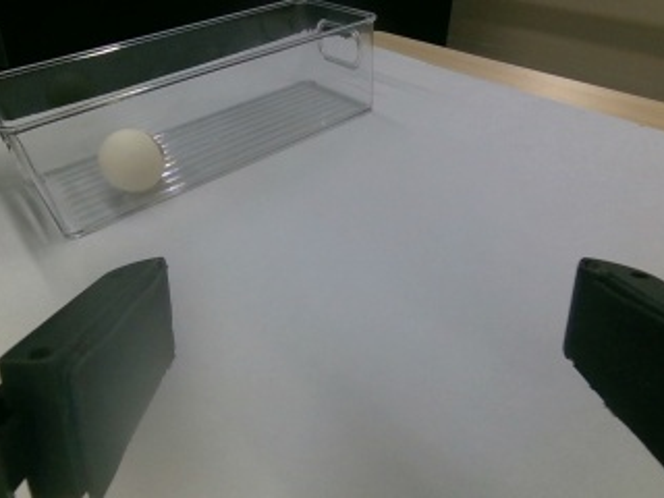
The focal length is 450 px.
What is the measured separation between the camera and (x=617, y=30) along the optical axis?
1242 mm

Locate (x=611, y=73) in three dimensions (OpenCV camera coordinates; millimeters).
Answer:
(810, -509, 1307)

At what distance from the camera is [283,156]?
0.329 metres

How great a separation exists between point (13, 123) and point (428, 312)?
22.3 cm

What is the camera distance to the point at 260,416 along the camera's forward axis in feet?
0.577

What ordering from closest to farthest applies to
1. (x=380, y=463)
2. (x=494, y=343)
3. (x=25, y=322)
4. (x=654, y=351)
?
(x=654, y=351) → (x=380, y=463) → (x=494, y=343) → (x=25, y=322)

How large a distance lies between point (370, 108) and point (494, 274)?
0.204 metres

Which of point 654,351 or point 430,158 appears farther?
point 430,158

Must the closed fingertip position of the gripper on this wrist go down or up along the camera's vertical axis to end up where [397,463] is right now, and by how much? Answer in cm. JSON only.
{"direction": "down", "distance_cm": 6.9}

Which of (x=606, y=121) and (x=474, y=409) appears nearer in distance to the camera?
(x=474, y=409)

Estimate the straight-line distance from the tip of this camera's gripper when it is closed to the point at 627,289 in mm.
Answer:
57

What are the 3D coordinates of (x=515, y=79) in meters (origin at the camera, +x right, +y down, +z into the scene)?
(0.185, -0.171, 0.455)

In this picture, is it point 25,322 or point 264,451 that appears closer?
point 264,451

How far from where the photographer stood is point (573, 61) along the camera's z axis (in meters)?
1.362

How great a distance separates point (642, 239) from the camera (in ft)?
0.771

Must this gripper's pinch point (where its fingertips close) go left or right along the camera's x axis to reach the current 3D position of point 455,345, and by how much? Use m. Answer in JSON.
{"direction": "right", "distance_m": 0.045}

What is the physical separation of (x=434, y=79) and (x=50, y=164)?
0.323 meters

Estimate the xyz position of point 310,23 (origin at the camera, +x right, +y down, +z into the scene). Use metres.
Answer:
(-0.019, -0.198, 0.394)

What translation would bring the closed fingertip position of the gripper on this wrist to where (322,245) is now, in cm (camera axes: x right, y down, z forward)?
(-1.3, -0.8, 13.8)

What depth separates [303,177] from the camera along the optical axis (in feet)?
1.001

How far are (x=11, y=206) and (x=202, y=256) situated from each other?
0.158 m

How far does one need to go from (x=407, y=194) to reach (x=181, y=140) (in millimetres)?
146

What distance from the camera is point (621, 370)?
0.074 metres

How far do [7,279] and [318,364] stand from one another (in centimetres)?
18.6

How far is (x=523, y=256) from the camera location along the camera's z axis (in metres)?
0.232

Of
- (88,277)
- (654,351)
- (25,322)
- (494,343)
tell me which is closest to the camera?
(654,351)

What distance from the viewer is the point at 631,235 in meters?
0.238
